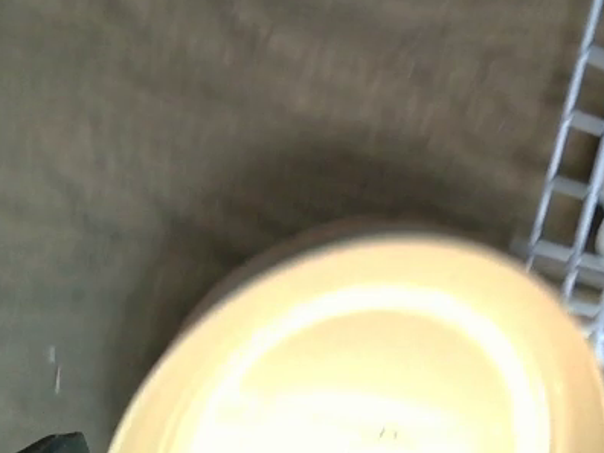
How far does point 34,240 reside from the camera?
228 mm

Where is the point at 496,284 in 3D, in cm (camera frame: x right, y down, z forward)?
(7.3, 2.2, 21.8)

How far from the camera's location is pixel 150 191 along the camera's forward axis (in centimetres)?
23.5

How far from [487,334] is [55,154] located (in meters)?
0.177

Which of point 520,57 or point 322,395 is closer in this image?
point 322,395

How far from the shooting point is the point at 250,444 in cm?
22.7

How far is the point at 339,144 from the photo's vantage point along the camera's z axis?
0.250m

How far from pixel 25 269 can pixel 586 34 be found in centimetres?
25.8

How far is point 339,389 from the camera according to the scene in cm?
23.2

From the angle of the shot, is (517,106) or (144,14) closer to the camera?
(144,14)

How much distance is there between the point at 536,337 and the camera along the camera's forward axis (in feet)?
0.753

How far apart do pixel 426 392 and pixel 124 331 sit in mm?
123

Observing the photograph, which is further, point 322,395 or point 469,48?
point 469,48

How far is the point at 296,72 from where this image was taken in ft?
0.793

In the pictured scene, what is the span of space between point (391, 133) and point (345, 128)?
21mm

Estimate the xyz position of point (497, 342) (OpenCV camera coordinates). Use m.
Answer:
(0.080, 0.047, 0.236)

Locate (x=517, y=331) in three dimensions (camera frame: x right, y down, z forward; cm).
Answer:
(8.7, 4.2, 23.1)

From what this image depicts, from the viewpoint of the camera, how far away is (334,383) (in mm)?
231

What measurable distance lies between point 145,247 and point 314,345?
0.075m

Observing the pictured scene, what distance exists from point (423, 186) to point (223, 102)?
92 mm

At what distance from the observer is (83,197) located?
230 mm
